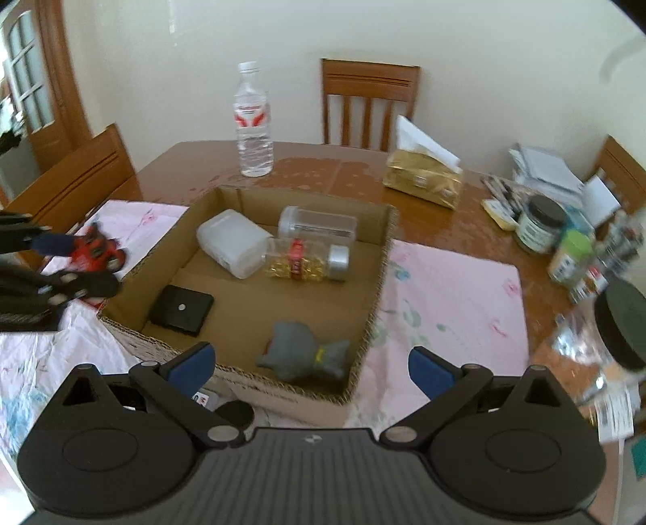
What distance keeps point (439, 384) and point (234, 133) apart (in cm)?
151.4

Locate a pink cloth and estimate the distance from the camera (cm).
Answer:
(451,291), 34.5 cm

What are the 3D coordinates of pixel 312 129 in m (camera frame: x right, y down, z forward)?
(-0.003, -0.662, 1.232)

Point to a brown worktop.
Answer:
(323, 170)

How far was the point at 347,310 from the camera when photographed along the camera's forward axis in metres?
0.32

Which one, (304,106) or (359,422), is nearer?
(359,422)

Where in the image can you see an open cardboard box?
[363, 323]

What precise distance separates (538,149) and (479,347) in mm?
1203

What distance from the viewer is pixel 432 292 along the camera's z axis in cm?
34.6

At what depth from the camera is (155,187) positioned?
55.0 centimetres

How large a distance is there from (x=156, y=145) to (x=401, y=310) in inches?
68.98

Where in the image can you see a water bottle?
[254, 120]

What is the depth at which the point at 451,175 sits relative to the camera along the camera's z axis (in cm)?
43.0

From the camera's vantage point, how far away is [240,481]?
42 millimetres

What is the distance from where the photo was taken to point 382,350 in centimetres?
29.8

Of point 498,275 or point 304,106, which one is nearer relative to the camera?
point 498,275

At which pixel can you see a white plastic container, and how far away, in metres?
[232,242], 0.337 metres

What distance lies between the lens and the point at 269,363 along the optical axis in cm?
23.9

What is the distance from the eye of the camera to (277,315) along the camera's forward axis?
315 millimetres

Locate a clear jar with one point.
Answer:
(318, 224)

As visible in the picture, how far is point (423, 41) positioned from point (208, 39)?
93.0cm

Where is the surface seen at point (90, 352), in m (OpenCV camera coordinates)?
(-0.280, 0.095, 0.292)

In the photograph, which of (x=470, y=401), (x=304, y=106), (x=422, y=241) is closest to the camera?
(x=470, y=401)
